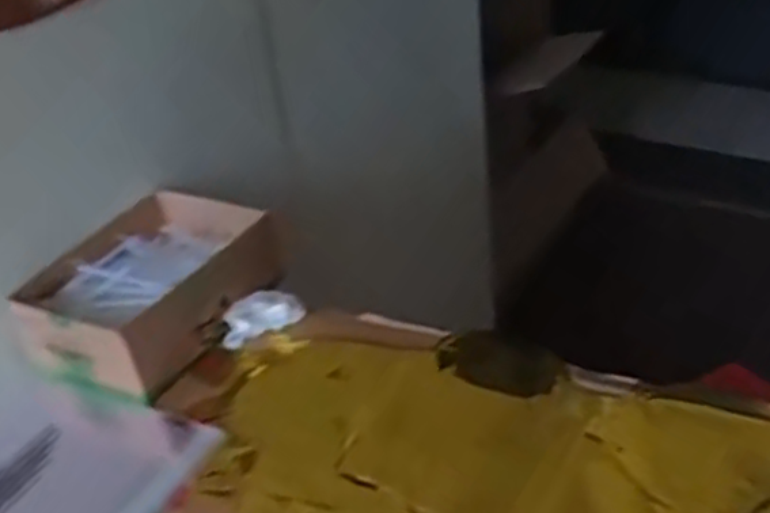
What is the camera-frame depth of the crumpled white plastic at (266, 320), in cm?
75.3
